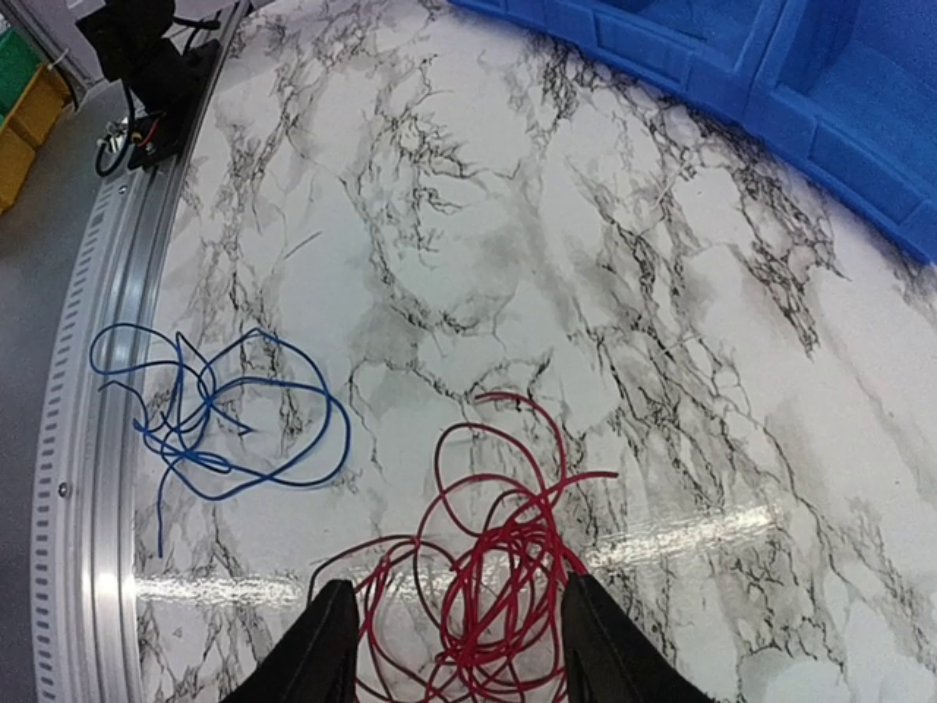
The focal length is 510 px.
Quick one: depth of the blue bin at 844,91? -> It's roughly 26.1 cm from the lens.
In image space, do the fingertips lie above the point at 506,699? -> Yes.
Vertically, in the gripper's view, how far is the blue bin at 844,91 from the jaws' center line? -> Around 14.3 cm up, I think.
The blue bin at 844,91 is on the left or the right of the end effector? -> Looks like right.
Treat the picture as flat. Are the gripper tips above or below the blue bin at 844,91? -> The gripper tips appear below the blue bin at 844,91 in the picture.
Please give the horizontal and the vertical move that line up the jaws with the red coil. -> 1.8 cm right and 10.3 cm down, then it's aligned.
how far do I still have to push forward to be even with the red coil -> Roughly 5.8 cm.
